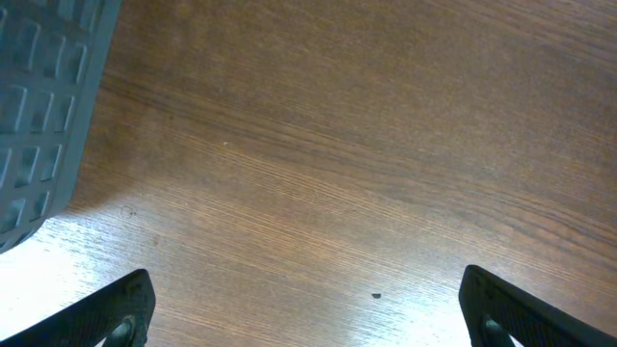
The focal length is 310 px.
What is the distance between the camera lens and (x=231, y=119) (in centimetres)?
27.5

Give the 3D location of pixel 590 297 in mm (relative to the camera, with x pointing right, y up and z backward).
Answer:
(273, -120, -301)

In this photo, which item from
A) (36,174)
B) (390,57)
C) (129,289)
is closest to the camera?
(129,289)

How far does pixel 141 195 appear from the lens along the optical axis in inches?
10.96

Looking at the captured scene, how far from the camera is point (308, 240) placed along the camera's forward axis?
0.287 meters

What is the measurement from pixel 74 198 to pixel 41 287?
90 mm

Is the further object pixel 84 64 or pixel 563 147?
pixel 563 147

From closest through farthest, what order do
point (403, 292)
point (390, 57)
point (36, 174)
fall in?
1. point (36, 174)
2. point (390, 57)
3. point (403, 292)

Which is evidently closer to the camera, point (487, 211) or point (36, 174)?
point (36, 174)

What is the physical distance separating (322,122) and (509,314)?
22.2cm

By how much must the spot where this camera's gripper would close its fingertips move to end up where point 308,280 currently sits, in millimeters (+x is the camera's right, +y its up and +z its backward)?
(0, -66, -196)

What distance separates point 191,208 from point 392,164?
0.610 feet

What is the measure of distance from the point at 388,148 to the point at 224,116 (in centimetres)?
14.9

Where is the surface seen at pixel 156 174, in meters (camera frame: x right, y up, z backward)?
(-0.136, -0.001, -0.277)

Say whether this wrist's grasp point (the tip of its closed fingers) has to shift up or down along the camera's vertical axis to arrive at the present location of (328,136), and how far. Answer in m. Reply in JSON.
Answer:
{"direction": "up", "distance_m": 0.067}

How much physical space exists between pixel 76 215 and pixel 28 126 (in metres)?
0.117

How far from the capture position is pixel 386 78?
276 millimetres

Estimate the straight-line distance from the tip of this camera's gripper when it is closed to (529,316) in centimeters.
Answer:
5.6

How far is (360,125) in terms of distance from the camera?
0.916 ft

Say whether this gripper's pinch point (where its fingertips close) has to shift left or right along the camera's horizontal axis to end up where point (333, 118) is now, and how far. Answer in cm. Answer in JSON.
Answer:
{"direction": "right", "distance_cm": 2.2}

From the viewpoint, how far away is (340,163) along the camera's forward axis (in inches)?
11.08

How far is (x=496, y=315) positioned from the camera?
7.8 cm

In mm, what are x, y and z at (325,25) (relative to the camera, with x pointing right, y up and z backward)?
(14, 129, -270)

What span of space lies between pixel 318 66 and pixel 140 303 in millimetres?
234

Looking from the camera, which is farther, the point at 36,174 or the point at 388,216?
the point at 388,216

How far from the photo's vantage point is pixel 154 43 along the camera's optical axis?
26.7 cm

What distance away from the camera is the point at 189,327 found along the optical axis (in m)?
0.292
